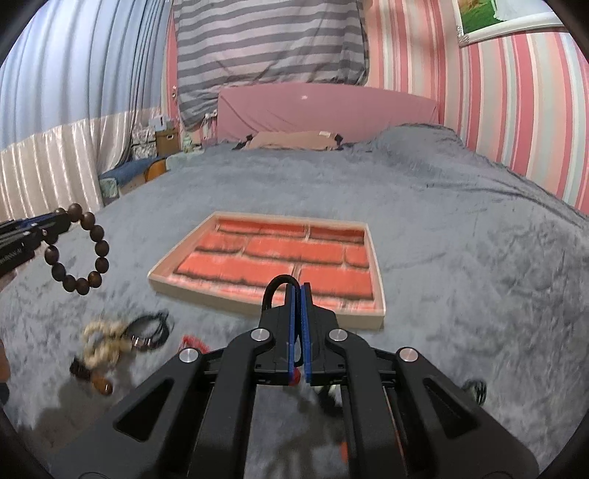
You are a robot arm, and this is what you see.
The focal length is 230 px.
Estimate how far the point at (210, 55) lies from the point at (157, 191) in the physical scene. (in m) 1.65
Which is closest to the camera between the point at (157, 191) and the point at (365, 46)? point at (157, 191)
Is the point at (144, 365) or is the point at (458, 90) the farther one from the camera? point at (458, 90)
What's the depth of the point at (173, 77) in this frame, in m? 1.68
How far back from the lens is the point at (244, 118), in m? 1.79
I'd like the distance from the camera to the point at (210, 55). (in m) 1.50
